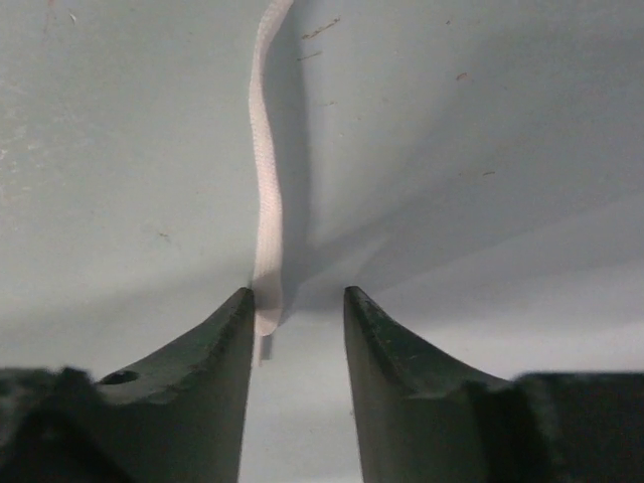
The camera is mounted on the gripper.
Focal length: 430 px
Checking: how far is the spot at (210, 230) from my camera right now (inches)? 5 inches.
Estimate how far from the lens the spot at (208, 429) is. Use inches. 3 inches.
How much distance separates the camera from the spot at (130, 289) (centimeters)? 14 centimeters.
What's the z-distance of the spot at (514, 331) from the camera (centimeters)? 17 centimeters.
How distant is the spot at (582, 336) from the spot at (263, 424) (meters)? 0.14 meters.
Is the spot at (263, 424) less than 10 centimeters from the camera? No.
